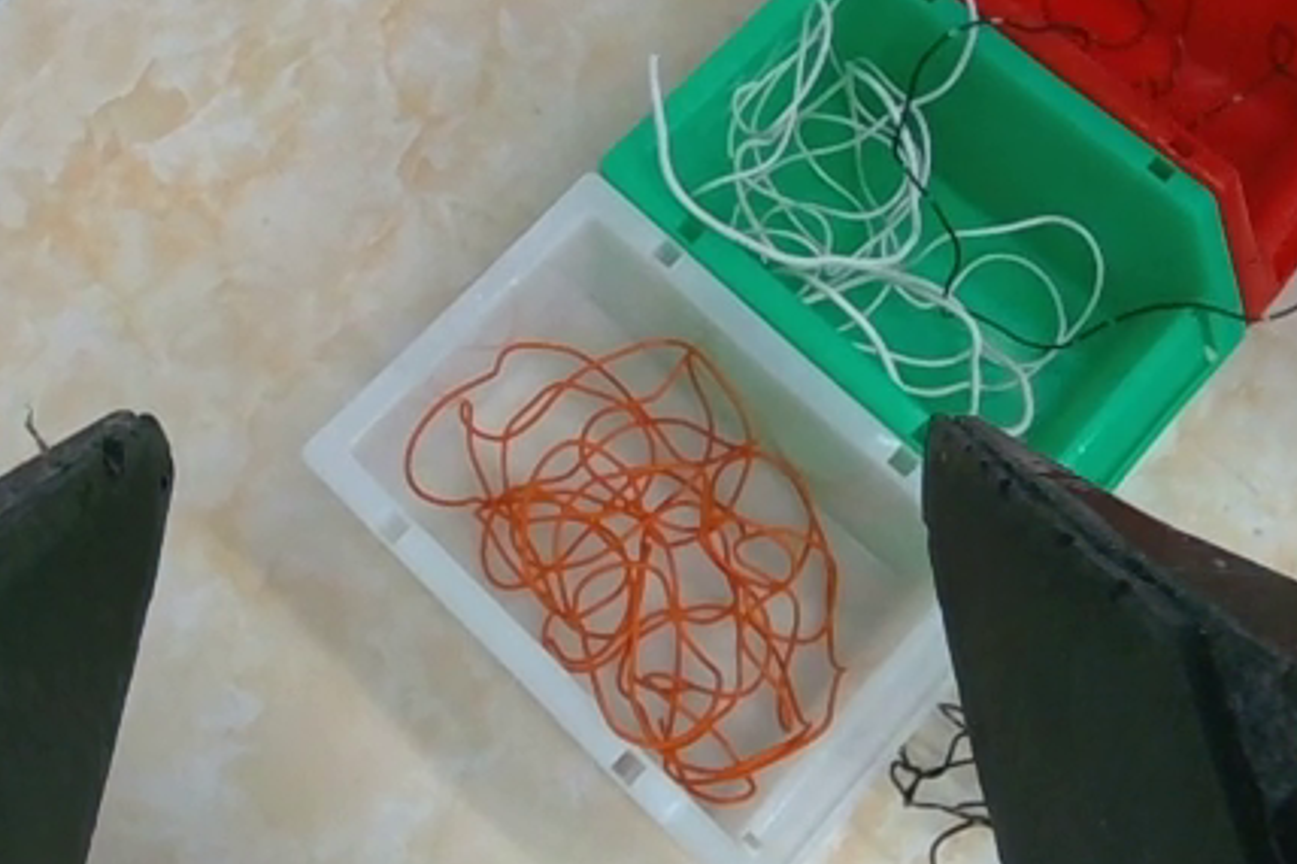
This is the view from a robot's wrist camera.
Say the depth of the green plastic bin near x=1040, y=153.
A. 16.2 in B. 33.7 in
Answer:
A
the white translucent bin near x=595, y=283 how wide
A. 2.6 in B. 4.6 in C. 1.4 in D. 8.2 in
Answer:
B
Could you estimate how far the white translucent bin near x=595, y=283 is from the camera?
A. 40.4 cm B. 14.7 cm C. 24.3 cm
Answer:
A
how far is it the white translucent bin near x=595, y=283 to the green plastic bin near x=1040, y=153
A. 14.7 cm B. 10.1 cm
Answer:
A
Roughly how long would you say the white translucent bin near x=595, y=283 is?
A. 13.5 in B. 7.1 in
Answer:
B
